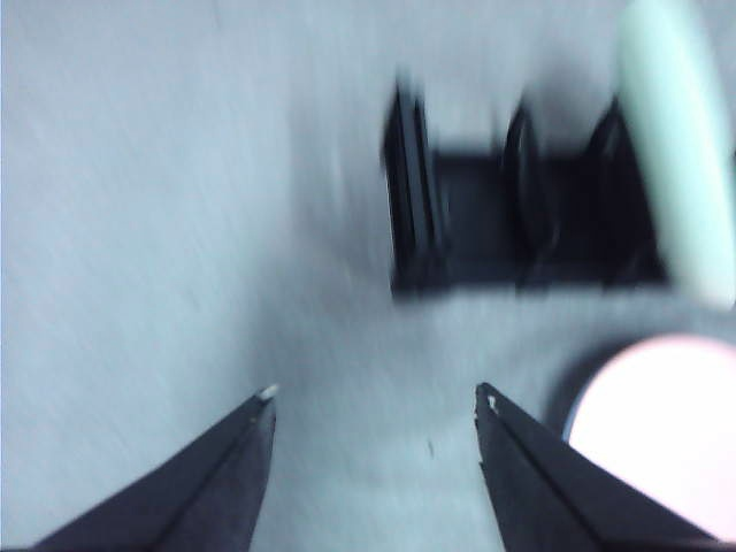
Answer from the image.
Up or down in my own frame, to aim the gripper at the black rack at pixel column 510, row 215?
down
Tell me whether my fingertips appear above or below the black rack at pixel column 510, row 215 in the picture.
below
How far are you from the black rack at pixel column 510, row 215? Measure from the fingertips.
around 31.2 centimetres
